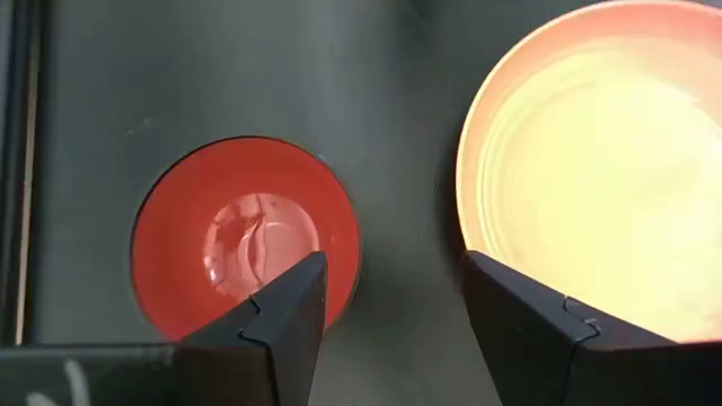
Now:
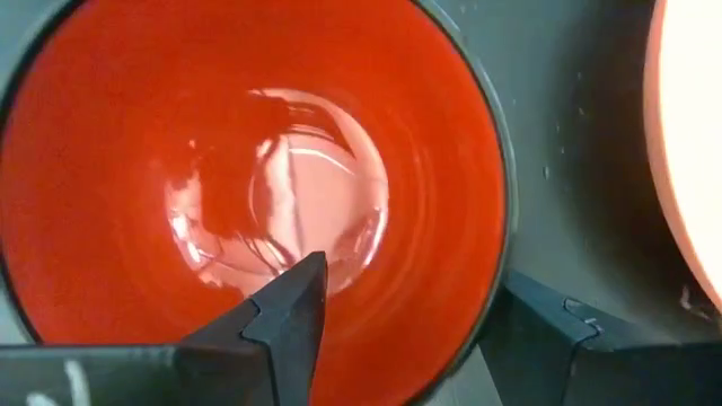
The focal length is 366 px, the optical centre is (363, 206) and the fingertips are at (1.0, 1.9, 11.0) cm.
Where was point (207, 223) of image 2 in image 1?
[220, 260]
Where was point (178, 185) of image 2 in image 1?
[208, 240]
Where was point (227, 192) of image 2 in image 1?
[232, 244]
